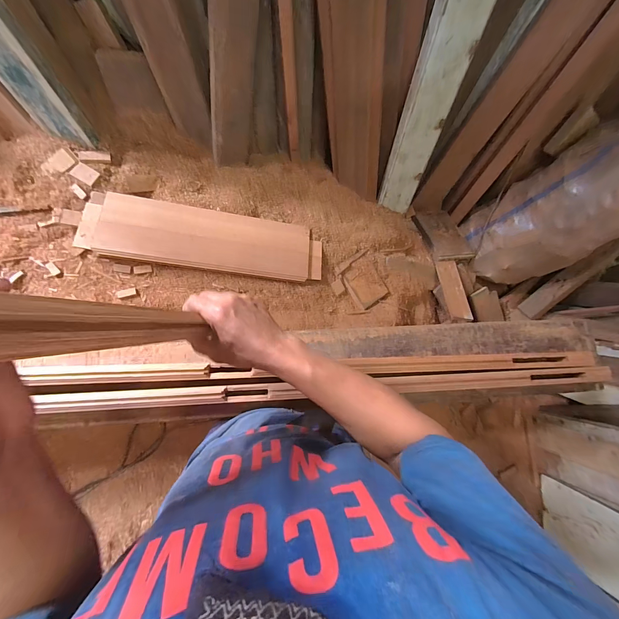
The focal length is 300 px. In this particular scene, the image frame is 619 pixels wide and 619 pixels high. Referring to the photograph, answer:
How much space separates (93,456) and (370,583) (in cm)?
150.1

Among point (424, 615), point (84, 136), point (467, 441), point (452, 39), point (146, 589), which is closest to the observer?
point (424, 615)

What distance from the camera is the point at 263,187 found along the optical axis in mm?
1044

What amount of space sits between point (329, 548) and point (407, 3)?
44.08 inches

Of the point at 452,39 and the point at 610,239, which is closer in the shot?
the point at 452,39

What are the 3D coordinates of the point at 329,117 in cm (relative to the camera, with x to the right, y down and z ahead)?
(6.6, -62.0, 97.3)

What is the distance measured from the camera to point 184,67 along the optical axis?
85.1 cm

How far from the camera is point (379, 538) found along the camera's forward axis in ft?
0.73

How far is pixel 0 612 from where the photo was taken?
24.3 centimetres

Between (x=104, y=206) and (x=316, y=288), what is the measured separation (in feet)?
2.20

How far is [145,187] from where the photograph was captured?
97.9 cm

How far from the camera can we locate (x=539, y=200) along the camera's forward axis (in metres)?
1.07

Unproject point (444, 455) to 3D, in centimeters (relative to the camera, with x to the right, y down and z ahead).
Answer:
(14.7, 15.9, 32.6)

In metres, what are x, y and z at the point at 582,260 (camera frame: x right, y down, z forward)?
(1.034, -0.185, 1.129)

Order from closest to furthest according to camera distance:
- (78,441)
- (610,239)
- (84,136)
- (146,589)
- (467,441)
(146,589), (84,136), (610,239), (78,441), (467,441)

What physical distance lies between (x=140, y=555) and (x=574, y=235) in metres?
1.39

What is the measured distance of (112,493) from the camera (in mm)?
1257

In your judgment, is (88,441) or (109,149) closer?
(109,149)

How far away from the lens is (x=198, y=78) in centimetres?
87.6

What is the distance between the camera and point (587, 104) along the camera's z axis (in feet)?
3.44

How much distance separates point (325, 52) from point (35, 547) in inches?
43.16

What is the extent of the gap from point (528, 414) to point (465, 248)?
3.181ft

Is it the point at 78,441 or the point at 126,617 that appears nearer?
the point at 126,617
